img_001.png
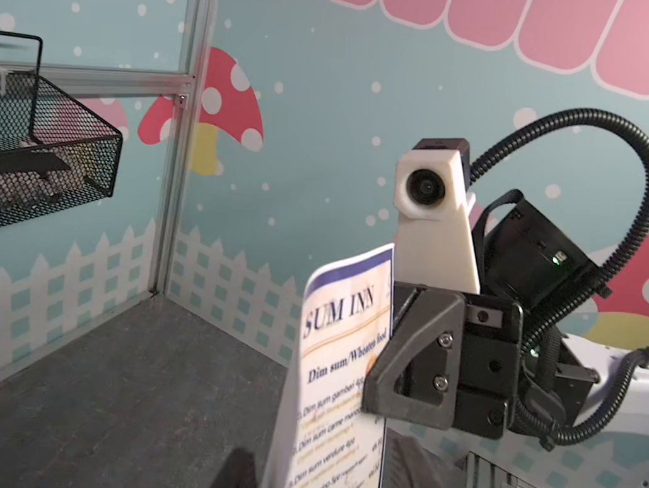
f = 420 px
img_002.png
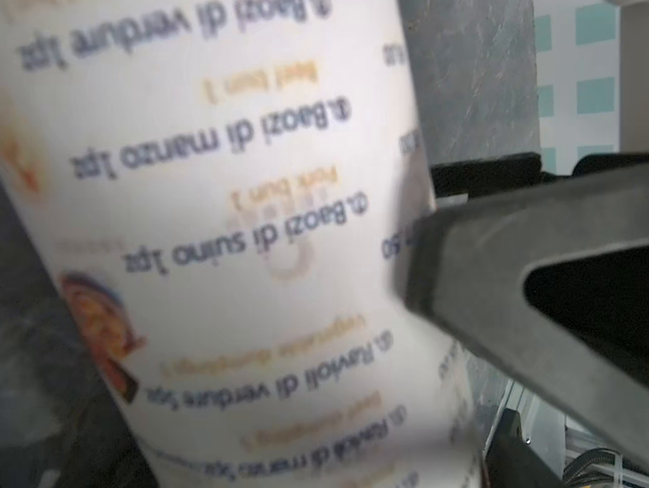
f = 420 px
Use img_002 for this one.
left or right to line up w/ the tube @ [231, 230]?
left
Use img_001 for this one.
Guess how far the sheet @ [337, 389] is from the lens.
0.158 m
